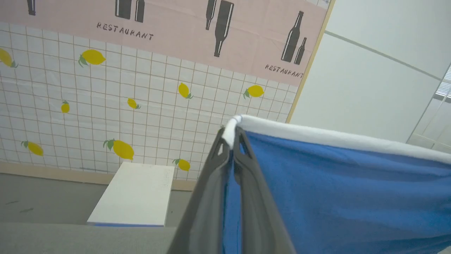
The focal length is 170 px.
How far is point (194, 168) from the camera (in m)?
0.800
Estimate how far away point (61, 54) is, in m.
0.537
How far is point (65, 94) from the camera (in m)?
0.587
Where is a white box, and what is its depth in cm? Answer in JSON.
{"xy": [136, 193], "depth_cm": 60.2}
